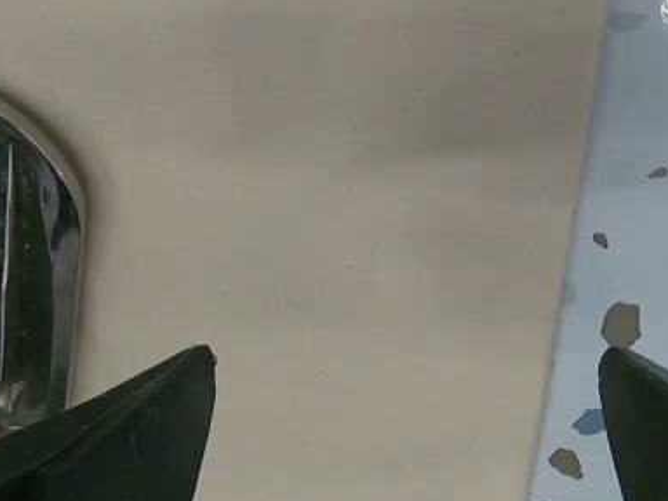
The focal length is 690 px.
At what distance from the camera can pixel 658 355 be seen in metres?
0.21

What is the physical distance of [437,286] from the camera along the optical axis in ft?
0.69

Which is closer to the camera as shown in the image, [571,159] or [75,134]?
[571,159]

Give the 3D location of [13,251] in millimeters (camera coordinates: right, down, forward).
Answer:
(-104, 1, 236)

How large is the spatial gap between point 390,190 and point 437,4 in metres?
0.05

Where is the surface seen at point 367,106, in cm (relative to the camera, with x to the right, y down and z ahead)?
(0.9, -3.7, 18.1)

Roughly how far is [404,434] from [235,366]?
67 millimetres

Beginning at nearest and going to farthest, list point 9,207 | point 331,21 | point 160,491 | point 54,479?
point 54,479 → point 160,491 → point 331,21 → point 9,207

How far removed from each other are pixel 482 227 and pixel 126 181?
107mm

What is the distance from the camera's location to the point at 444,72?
171 mm

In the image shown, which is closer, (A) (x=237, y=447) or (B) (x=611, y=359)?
(B) (x=611, y=359)

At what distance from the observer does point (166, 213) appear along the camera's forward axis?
0.711 feet

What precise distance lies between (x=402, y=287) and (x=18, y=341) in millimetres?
145

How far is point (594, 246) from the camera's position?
0.19m

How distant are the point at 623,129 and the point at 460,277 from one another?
6.5cm

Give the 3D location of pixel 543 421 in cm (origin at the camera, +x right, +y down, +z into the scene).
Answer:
(7.6, 6.2, 24.0)

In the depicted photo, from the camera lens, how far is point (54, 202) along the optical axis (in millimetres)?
218

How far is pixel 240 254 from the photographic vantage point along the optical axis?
220 mm

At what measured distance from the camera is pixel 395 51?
171 mm

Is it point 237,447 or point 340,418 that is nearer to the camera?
point 340,418

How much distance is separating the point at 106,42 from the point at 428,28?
0.276 ft

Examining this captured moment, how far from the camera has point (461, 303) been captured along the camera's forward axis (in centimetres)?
21.3

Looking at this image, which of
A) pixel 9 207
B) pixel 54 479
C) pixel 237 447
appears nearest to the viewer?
pixel 54 479
